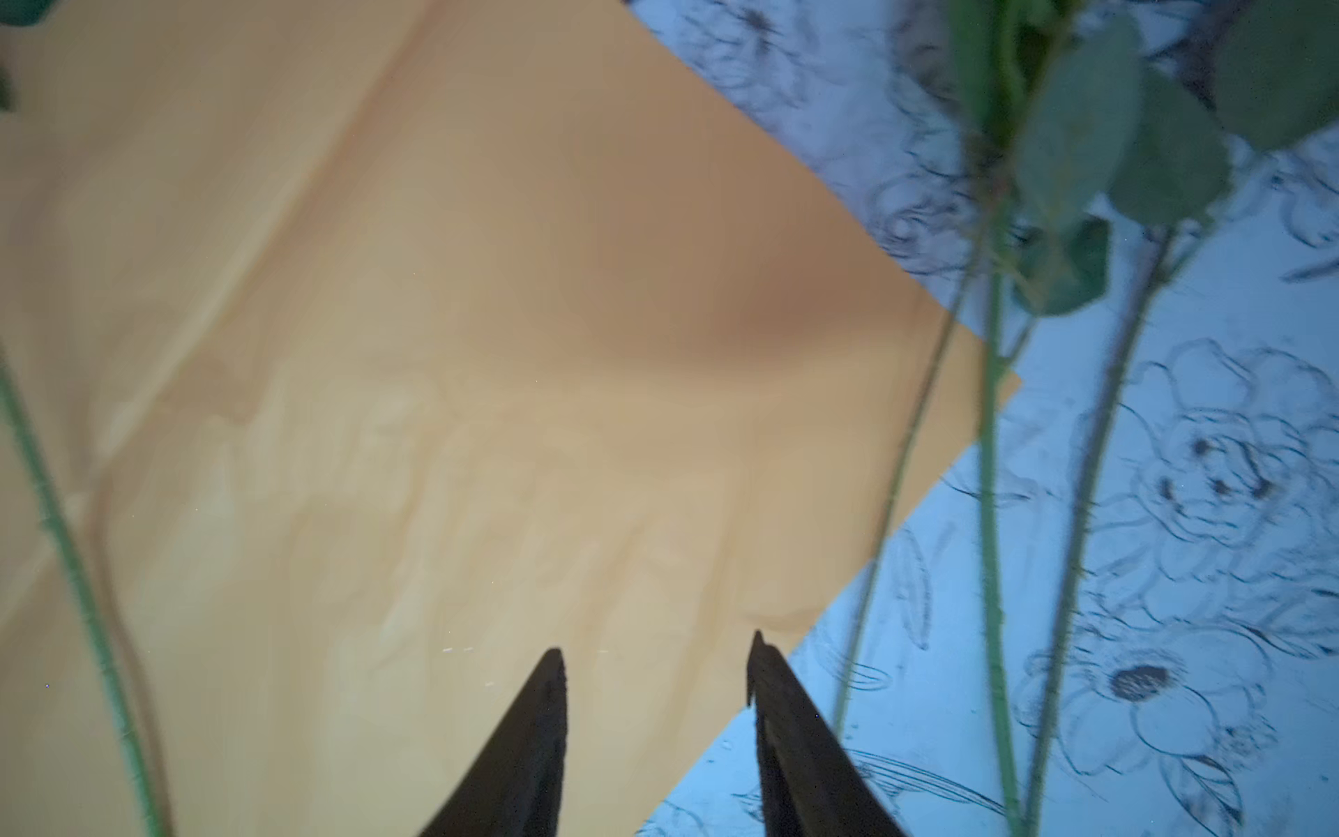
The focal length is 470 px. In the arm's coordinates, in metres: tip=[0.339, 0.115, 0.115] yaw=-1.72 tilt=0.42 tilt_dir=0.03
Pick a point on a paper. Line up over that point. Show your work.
Paper: at (1201, 707)
Where the gripper would land: (671, 523)
Gap right in the picture ≈ 0.218 m
Gap up in the picture ≈ -0.070 m
Picture right, in the arm's axes = (cos(yaw), sin(yaw)) = (cos(-1.72), sin(-1.72)) = (-0.149, -0.989)
Picture up, in the arm's axes = (-sin(yaw), cos(yaw)) = (0.989, -0.149)
Move = gap right × picture right + gap up × picture up = 0.218 × (-0.149, -0.989) + (-0.070) × (0.989, -0.149) = (-0.102, -0.205) m
Goal = tip + move = (0.339, 0.115) + (-0.102, -0.205) = (0.237, -0.090) m
Length of the move = √((-0.102)² + (-0.205)²) = 0.229 m
Already lined up (within 0.02 m)? 0.229 ≥ 0.02, so no
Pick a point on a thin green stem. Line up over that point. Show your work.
Thin green stem: at (992, 373)
Where the gripper would land: (671, 523)
Gap right in the picture ≈ 0.127 m
Gap up in the picture ≈ 0.058 m
Picture right, in the arm's axes = (cos(yaw), sin(yaw)) = (cos(-1.72), sin(-1.72)) = (-0.149, -0.989)
Picture up, in the arm's axes = (-sin(yaw), cos(yaw)) = (0.989, -0.149)
Move = gap right × picture right + gap up × picture up = 0.127 × (-0.149, -0.989) + 0.058 × (0.989, -0.149) = (0.038, -0.134) m
Goal = tip + move = (0.339, 0.115) + (0.038, -0.134) = (0.377, -0.019) m
Length of the move = √(0.038² + (-0.134)²) = 0.139 m
Already lined up (within 0.02 m)? 0.139 ≥ 0.02, so no
